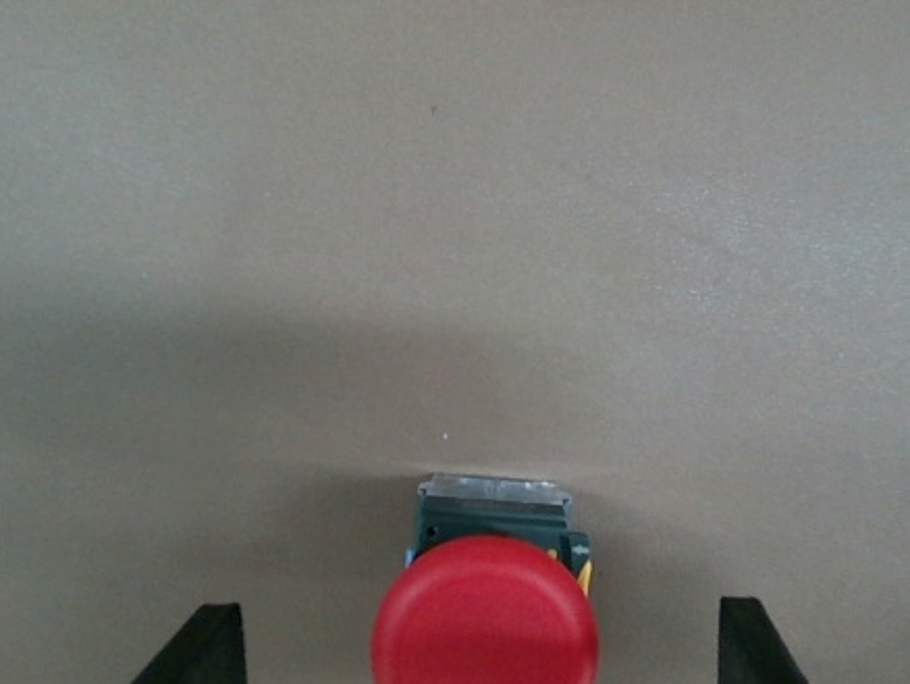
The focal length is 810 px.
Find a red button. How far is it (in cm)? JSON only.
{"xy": [485, 637], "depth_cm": 13.5}
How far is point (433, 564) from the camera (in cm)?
13.6
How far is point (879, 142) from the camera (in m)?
0.208
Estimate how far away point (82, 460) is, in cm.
20.2
